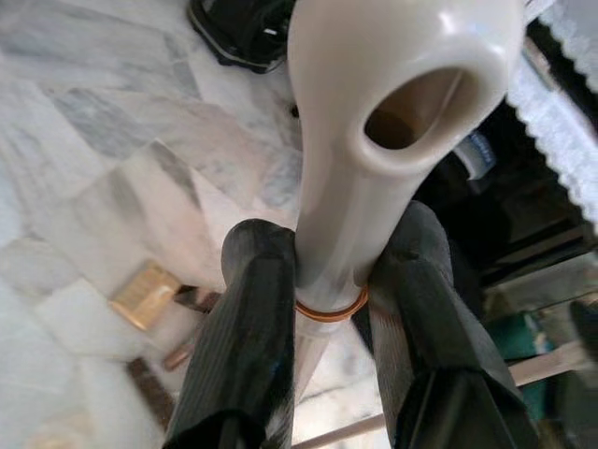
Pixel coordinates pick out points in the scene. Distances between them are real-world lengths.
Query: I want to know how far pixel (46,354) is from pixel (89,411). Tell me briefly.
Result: ~4.9 in
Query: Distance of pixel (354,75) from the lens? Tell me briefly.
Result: Close to 3.1 in.
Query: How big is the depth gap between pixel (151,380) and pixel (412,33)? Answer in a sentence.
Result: That's about 26.3 in.
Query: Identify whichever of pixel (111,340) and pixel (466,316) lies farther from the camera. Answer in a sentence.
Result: That would be pixel (111,340).
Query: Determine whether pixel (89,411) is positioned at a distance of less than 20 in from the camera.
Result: nope
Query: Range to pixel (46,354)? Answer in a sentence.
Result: That's 26.3 in.
